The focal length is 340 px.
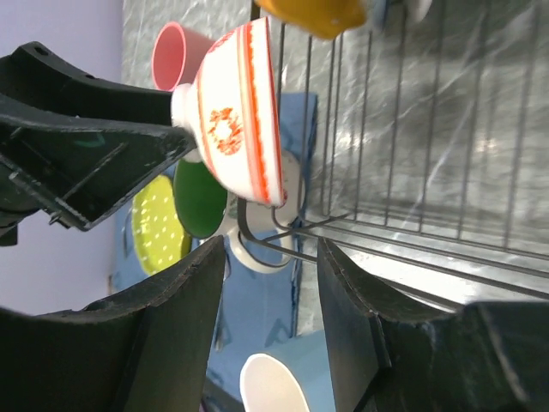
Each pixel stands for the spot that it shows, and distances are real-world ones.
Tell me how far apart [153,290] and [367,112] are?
0.29 meters

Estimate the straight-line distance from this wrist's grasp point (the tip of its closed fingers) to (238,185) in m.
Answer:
0.05

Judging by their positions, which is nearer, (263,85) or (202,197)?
(263,85)

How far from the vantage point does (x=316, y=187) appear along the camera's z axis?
1.227ft

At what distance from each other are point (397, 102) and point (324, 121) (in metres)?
0.08

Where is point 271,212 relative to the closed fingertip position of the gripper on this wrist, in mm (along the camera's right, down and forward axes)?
(-5, -10, 199)

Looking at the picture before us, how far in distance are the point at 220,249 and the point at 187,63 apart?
0.946 ft

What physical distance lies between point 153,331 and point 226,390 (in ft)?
1.64

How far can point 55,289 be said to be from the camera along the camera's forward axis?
746 millimetres

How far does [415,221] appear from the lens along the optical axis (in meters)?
0.30

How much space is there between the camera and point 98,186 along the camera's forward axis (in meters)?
0.20

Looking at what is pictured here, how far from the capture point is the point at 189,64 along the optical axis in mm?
360

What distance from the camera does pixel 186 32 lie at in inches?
14.19

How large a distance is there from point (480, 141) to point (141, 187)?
9.83 inches

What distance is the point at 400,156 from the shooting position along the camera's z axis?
0.31 metres

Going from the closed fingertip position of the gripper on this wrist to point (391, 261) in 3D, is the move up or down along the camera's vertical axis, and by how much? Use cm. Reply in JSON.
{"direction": "down", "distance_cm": 3.5}

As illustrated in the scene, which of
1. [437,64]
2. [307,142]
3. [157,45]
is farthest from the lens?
[157,45]

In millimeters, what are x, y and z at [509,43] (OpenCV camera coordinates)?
(168, -118, 245)

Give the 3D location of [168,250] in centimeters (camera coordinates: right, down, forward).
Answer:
(-19.9, 8.2, 59.4)

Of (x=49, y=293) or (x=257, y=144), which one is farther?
(x=49, y=293)

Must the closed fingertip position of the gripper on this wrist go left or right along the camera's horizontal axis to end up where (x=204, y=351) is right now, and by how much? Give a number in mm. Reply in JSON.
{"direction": "left", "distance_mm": 21}

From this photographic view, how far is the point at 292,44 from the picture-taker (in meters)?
0.39

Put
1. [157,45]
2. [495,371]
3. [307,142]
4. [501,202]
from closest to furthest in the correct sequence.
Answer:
[495,371], [501,202], [307,142], [157,45]

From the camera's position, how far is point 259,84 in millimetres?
161

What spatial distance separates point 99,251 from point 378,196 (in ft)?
2.36

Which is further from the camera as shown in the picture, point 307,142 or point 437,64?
point 307,142

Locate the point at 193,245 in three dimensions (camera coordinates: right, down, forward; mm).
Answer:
(-142, 66, 544)
